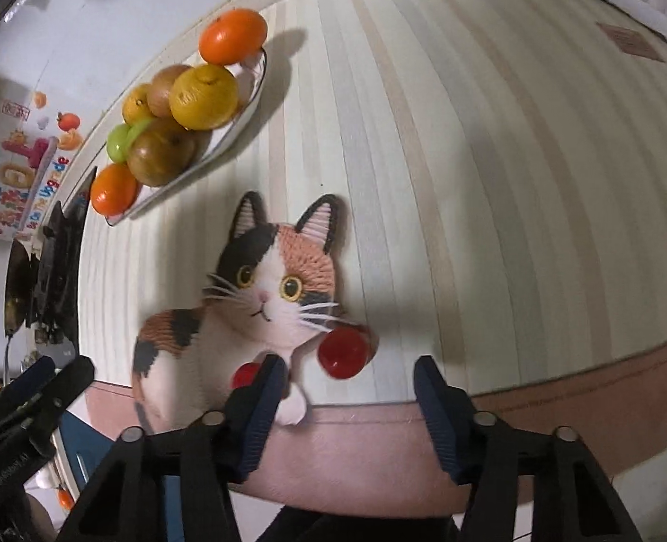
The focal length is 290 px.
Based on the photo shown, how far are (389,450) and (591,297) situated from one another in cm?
14.0

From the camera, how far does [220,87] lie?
0.187 meters

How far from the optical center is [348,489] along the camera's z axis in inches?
5.65

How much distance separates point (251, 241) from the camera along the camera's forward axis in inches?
7.89

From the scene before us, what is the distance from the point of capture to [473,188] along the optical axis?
14.4 cm

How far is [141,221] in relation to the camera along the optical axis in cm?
27.9

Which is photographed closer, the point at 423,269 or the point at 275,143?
the point at 423,269

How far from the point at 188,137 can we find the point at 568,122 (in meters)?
0.287

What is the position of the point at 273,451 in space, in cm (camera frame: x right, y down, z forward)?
(-4.2, 12.1, 16.8)

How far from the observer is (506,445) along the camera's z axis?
5.8 cm

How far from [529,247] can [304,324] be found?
0.444ft

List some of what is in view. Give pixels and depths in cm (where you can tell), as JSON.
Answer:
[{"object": "plate", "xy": [251, 92]}, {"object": "cat mat", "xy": [265, 291], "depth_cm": 18.8}]

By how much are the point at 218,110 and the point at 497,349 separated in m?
0.256

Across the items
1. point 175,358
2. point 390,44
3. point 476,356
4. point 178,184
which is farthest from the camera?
point 178,184

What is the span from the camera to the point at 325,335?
0.507ft

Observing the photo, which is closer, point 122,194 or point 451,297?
point 451,297

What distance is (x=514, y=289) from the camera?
128 mm

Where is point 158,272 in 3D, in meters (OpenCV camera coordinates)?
(-0.170, -0.001, 0.247)
